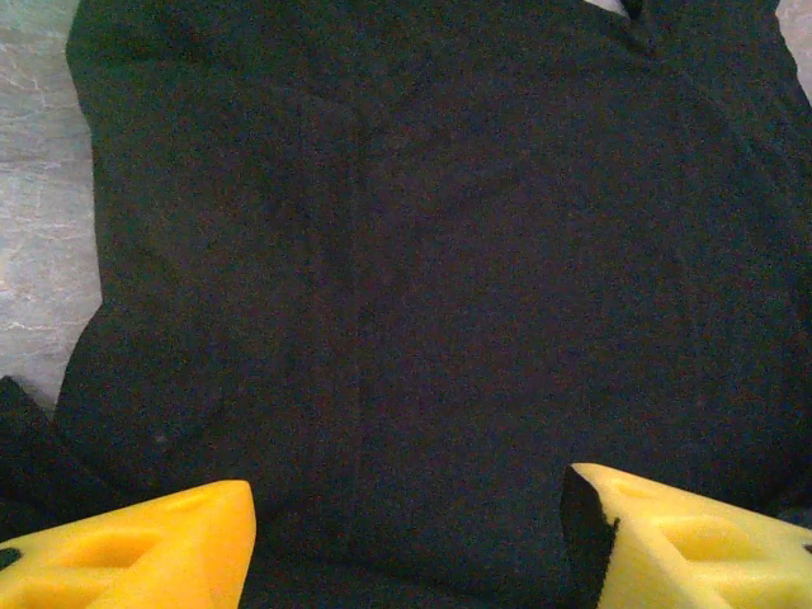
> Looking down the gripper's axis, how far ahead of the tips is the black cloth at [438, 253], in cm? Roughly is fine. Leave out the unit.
16
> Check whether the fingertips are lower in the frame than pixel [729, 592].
no
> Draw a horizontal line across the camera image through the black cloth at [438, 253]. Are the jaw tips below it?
yes
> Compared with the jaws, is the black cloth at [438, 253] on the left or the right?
right
